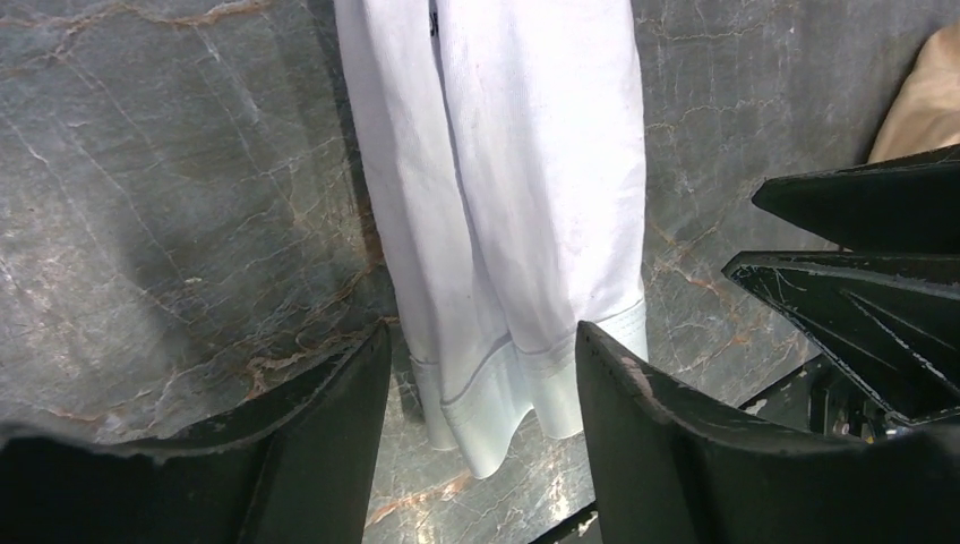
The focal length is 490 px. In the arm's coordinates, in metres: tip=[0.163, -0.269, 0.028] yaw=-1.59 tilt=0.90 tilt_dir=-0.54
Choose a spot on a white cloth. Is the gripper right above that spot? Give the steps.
White cloth: at (495, 82)
Going straight down, the gripper lands at: (481, 334)
Error right in the image: about 0.001 m
Error up in the image: about 0.073 m
Image right, in the arm's axes = (cos(yaw), sin(yaw)) = (cos(-1.59), sin(-1.59)) = (-0.019, -1.000)
Image up, in the arm's axes = (-sin(yaw), cos(yaw)) = (1.000, -0.019)
Move = error right * image right + error up * image up = 0.001 * (-0.019, -1.000) + 0.073 * (1.000, -0.019) = (0.073, -0.002) m
Target = tip + move = (0.163, -0.269) + (0.073, -0.002) = (0.236, -0.271) m
Length of the move = sqrt(0.073^2 + (-0.002)^2) = 0.073 m
Lined up (within 0.02 m)? 0.073 >= 0.02, so no
